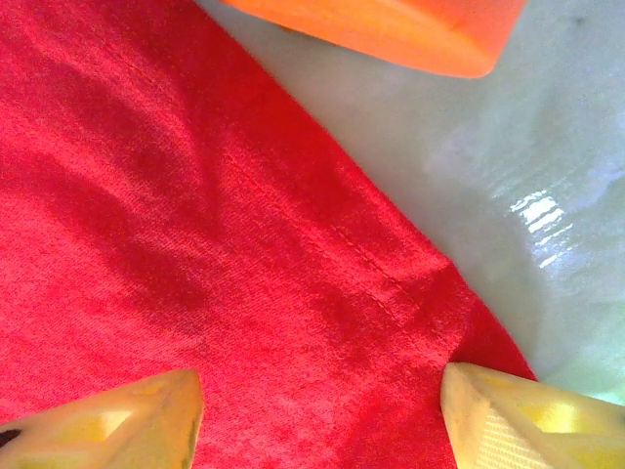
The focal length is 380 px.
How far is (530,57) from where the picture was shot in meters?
0.07

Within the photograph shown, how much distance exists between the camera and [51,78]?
0.08 meters

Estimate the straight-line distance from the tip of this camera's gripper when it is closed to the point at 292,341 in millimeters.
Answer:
13

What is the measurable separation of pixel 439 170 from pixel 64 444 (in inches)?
3.26

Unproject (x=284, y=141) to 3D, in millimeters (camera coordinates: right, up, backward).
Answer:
(-6, 20, -80)

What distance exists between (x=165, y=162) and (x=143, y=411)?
0.05 meters

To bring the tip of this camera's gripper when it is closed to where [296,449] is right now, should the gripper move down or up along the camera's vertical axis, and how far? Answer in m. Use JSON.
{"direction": "down", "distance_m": 0.025}

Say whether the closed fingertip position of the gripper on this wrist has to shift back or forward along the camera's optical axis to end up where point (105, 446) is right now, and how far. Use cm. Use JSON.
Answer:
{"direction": "back", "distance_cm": 3.4}

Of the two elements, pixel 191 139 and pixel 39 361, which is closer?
pixel 191 139

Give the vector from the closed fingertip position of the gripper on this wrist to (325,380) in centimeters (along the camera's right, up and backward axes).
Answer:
(0.1, -0.1, -0.5)

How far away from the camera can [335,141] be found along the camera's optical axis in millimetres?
79

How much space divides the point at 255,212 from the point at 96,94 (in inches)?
1.67

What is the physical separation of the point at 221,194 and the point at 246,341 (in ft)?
0.13

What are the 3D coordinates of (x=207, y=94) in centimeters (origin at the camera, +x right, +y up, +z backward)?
(-2.2, 2.9, -7.8)

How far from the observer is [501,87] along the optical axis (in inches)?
2.78

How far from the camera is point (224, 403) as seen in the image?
0.348 ft

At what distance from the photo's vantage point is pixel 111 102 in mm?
81

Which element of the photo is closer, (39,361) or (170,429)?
(170,429)

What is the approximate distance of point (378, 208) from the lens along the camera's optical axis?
0.08 m

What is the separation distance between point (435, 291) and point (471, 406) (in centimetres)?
2.4

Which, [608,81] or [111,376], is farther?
[111,376]

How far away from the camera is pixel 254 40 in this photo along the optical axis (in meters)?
0.07

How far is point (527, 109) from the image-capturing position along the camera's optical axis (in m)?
0.07

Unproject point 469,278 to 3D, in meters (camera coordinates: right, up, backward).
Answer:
(0.034, -0.010, -0.084)

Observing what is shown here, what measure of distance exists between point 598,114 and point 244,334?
0.09 meters
